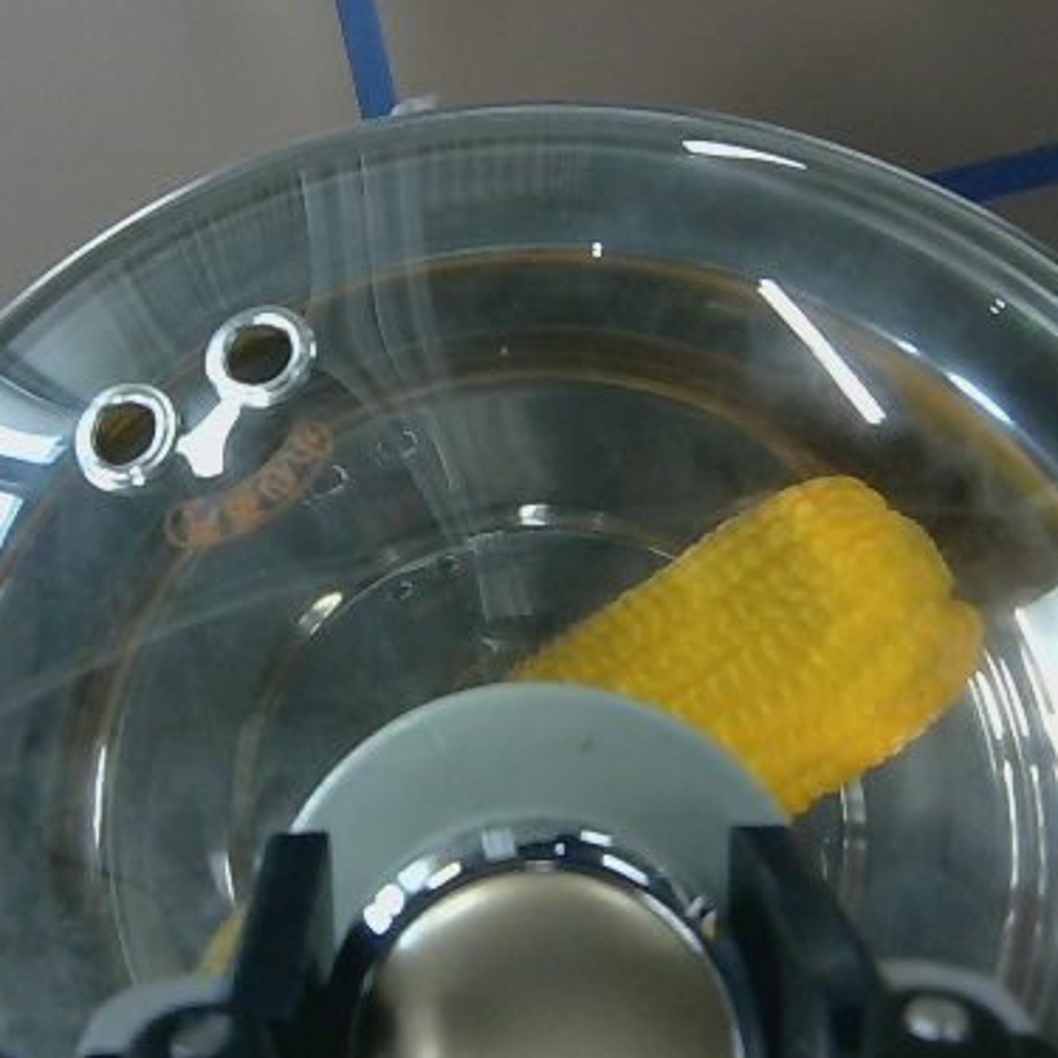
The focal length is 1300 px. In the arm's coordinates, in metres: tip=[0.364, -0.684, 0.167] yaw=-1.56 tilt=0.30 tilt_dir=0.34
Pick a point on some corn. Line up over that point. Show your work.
Corn: at (802, 633)
Spot straight below the gripper: (528, 901)
Error right in the picture: about 0.046 m
Error up in the picture: about 0.033 m
Picture right, in the arm's axes = (cos(yaw), sin(yaw)) = (cos(-1.56), sin(-1.56)) = (0.011, -1.000)
Picture up, in the arm's axes = (-sin(yaw), cos(yaw)) = (1.000, 0.011)
Move = error right * picture right + error up * picture up = 0.046 * (0.011, -1.000) + 0.033 * (1.000, 0.011) = (0.034, -0.046) m
Target = tip + move = (0.364, -0.684) + (0.034, -0.046) = (0.398, -0.730) m
Length of the move = sqrt(0.034^2 + (-0.046)^2) = 0.057 m
Lined up to begin with (within 0.02 m)? 0.057 >= 0.02, so no
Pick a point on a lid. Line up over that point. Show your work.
Lid: at (458, 404)
Spot straight below the gripper: (528, 901)
Error right in the picture: about -0.012 m
Error up in the picture: about 0.076 m
Picture right, in the arm's axes = (cos(yaw), sin(yaw)) = (cos(-1.56), sin(-1.56)) = (0.011, -1.000)
Picture up, in the arm's axes = (-sin(yaw), cos(yaw)) = (1.000, 0.011)
Move = error right * picture right + error up * picture up = -0.012 * (0.011, -1.000) + 0.076 * (1.000, 0.011) = (0.076, 0.013) m
Target = tip + move = (0.364, -0.684) + (0.076, 0.013) = (0.440, -0.671) m
Length of the move = sqrt(0.076^2 + 0.013^2) = 0.077 m
Lined up to begin with (within 0.02 m)? 0.077 >= 0.02, so no
